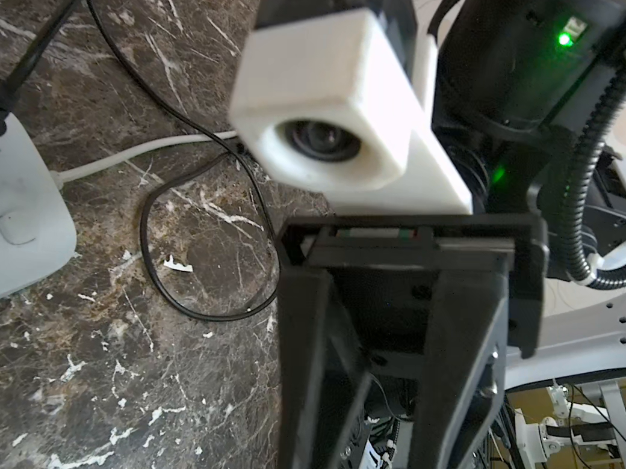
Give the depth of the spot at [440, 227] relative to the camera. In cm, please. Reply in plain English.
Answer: It's 13.8 cm away.
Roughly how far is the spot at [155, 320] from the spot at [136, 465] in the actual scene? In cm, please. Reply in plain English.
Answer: Estimated: 9.0 cm.
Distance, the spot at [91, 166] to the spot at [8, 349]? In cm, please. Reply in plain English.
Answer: roughly 11.8 cm
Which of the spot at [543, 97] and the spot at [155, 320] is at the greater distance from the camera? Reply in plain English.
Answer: I'd go with the spot at [155, 320].
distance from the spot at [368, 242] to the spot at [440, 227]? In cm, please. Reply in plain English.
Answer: About 2.6 cm apart.
